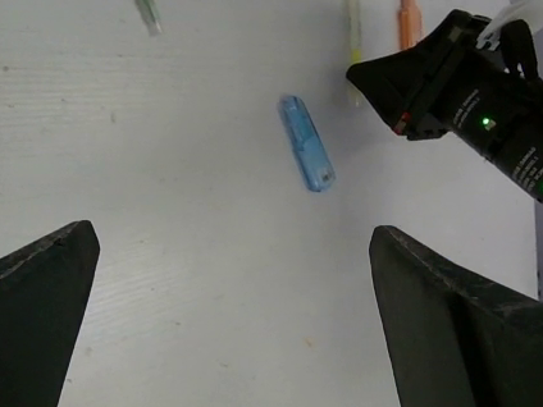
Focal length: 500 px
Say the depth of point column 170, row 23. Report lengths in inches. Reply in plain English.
The camera is separated from point column 170, row 23 by 13.5 in.
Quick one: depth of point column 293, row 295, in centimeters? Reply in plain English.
Seen from the camera, point column 293, row 295 lies at a depth of 43.4 cm.
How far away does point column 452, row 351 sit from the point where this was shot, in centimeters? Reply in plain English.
Along the camera's viewing axis, point column 452, row 351 is 9.3 cm out.
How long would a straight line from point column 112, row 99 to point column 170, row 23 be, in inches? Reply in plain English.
Measured in 3D, the distance from point column 112, row 99 to point column 170, row 23 is 2.8 in.
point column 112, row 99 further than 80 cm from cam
nope
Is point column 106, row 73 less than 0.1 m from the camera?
nope
